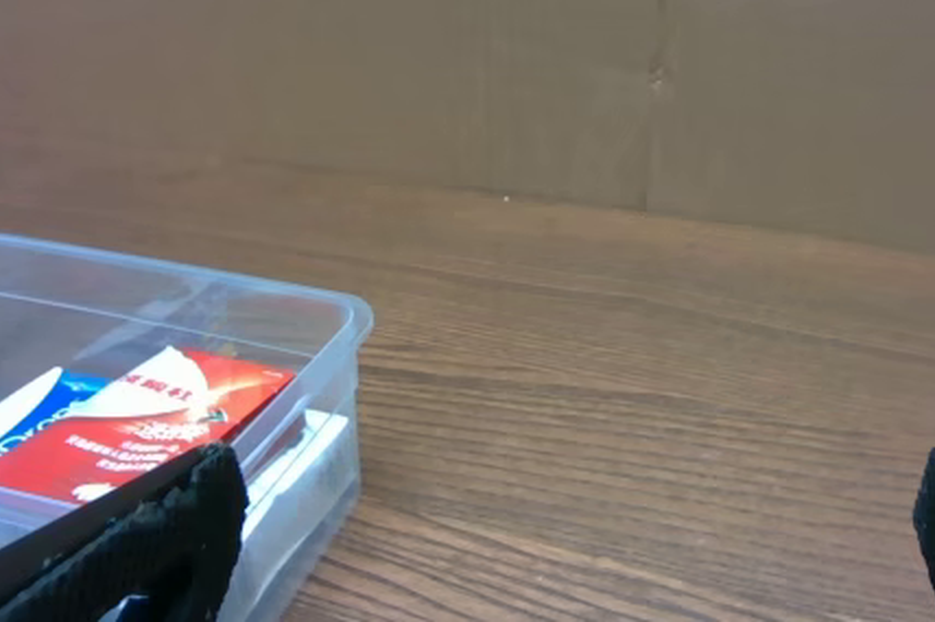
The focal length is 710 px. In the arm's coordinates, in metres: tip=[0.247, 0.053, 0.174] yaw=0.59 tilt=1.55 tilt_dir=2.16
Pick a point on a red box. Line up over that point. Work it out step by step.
Red box: at (143, 415)
Going straight down, the gripper lands: below the image
Gap right in the image ≈ -0.159 m
Gap up in the image ≈ 0.139 m
Image right, in the arm's axes = (cos(yaw), sin(yaw)) = (cos(0.59), sin(0.59)) = (0.831, 0.556)
Image up, in the arm's axes = (-sin(yaw), cos(yaw)) = (-0.556, 0.831)
Move = gap right · image right + gap up · image up = -0.159 · (0.831, 0.556) + 0.139 · (-0.556, 0.831) = (-0.209, 0.027) m
Target = tip + move = (0.247, 0.053) + (-0.209, 0.027) = (0.038, 0.080) m
Length of the move = √((-0.209)² + 0.027²) = 0.211 m
Lined up to begin with (within 0.02 m)? 0.211 ≥ 0.02, so no
